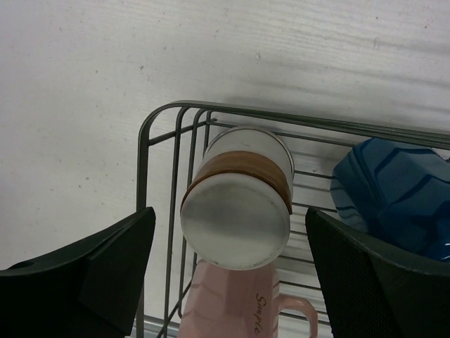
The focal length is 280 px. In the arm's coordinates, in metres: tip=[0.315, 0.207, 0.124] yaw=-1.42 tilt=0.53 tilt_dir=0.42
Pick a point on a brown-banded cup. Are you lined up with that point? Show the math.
Brown-banded cup: at (238, 204)
Going straight down, the gripper lands at: (228, 206)
Error right in the picture: about 0.005 m
Error up in the picture: about 0.001 m
Picture right, in the arm's axes = (cos(yaw), sin(yaw)) = (cos(-1.42), sin(-1.42)) = (0.150, -0.989)
Picture up, in the arm's axes = (-sin(yaw), cos(yaw)) = (0.989, 0.150)
Move = error right * picture right + error up * picture up = 0.005 * (0.150, -0.989) + 0.001 * (0.989, 0.150) = (0.002, -0.005) m
Target = tip + move = (0.315, 0.207) + (0.002, -0.005) = (0.317, 0.202) m
Distance to move = sqrt(0.002^2 + (-0.005)^2) = 0.005 m
Lined up (within 0.02 m)? 0.005 < 0.02, so yes
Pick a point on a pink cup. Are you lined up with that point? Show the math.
Pink cup: at (232, 303)
Going straight down, the gripper lands at: (228, 206)
Error right in the picture: about -0.001 m
Error up in the picture: about -0.091 m
Picture right, in the arm's axes = (cos(yaw), sin(yaw)) = (cos(-1.42), sin(-1.42)) = (0.150, -0.989)
Picture up, in the arm's axes = (-sin(yaw), cos(yaw)) = (0.989, 0.150)
Move = error right * picture right + error up * picture up = -0.001 * (0.150, -0.989) + (-0.091) * (0.989, 0.150) = (-0.090, -0.013) m
Target = tip + move = (0.315, 0.207) + (-0.090, -0.013) = (0.225, 0.194) m
Distance to move = sqrt((-0.090)^2 + (-0.013)^2) = 0.091 m
Lined up (within 0.02 m)? 0.091 >= 0.02, so no
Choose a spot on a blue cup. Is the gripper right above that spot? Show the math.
Blue cup: at (394, 189)
Going straight down, the gripper lands at: (228, 206)
Error right in the picture: about 0.090 m
Error up in the picture: about 0.007 m
Picture right, in the arm's axes = (cos(yaw), sin(yaw)) = (cos(-1.42), sin(-1.42)) = (0.150, -0.989)
Picture up, in the arm's axes = (-sin(yaw), cos(yaw)) = (0.989, 0.150)
Move = error right * picture right + error up * picture up = 0.090 * (0.150, -0.989) + 0.007 * (0.989, 0.150) = (0.020, -0.088) m
Target = tip + move = (0.315, 0.207) + (0.020, -0.088) = (0.335, 0.119) m
Distance to move = sqrt(0.020^2 + (-0.088)^2) = 0.090 m
Lined up (within 0.02 m)? 0.090 >= 0.02, so no
